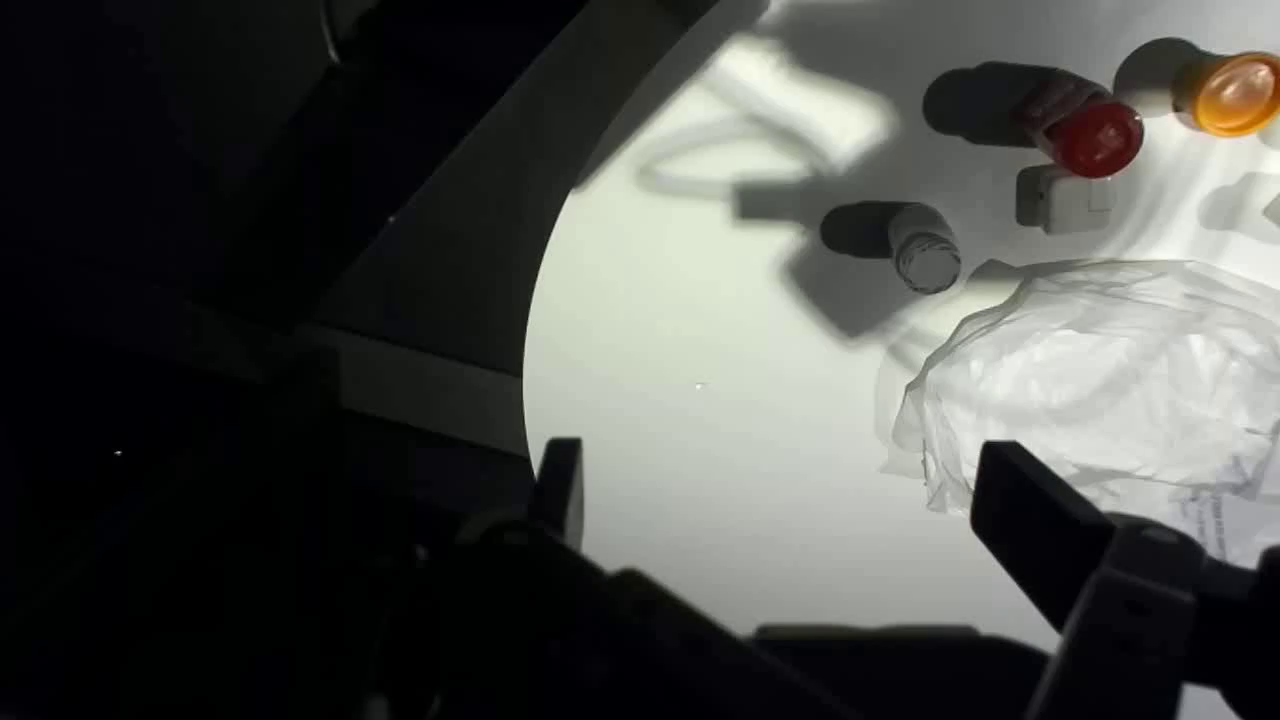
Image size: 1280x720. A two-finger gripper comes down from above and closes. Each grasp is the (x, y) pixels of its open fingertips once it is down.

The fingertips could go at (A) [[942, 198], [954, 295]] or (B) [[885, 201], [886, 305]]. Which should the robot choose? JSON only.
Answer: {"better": "A", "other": "slips"}

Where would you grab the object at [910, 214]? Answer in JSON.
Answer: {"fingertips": [[880, 267], [970, 235]]}

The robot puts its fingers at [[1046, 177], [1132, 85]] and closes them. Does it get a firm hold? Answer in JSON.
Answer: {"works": true}

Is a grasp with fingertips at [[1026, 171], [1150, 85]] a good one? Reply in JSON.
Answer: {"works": true}

